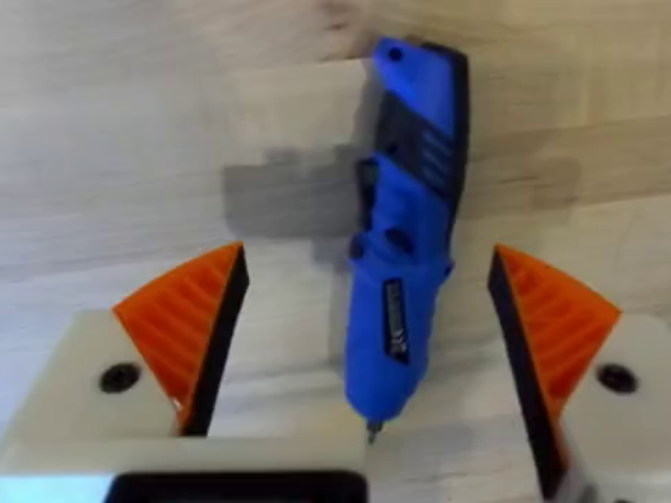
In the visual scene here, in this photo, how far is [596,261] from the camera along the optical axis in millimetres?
300

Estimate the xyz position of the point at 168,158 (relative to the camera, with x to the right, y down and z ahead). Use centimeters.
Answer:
(-8.5, -4.7, 26.4)

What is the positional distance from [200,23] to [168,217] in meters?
0.099

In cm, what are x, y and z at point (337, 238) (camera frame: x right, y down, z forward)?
(0.1, -0.7, 28.6)

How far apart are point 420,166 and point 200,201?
0.386 feet

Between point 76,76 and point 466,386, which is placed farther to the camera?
point 466,386

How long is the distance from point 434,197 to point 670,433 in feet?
0.498

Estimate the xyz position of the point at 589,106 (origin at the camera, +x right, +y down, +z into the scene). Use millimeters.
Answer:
(134, -76, 262)

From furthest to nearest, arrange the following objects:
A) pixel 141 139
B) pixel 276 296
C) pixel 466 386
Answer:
pixel 466 386, pixel 276 296, pixel 141 139

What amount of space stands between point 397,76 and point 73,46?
0.495 feet

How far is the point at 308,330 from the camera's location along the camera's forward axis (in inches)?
12.19

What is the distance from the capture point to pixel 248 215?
27.8 cm

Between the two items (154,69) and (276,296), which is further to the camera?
(276,296)

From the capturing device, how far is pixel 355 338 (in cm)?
27.0

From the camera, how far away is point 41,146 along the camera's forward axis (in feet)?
0.849

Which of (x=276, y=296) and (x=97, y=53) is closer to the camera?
(x=97, y=53)

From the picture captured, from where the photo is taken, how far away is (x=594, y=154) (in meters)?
0.273

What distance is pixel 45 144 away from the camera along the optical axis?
259 mm

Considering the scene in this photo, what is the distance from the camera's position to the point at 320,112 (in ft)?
0.846

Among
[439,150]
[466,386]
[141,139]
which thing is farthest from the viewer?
[466,386]

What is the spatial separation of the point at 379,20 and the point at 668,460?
0.214 m

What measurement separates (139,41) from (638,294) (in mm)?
314

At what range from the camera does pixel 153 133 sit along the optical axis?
259 mm
